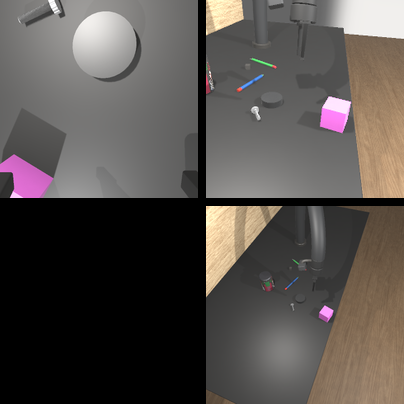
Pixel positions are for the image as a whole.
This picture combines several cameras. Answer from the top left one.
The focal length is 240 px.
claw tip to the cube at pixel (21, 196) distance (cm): 13
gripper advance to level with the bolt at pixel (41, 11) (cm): 14
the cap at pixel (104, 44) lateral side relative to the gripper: right
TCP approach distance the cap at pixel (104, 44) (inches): 5
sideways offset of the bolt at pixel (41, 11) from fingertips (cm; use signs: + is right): -5
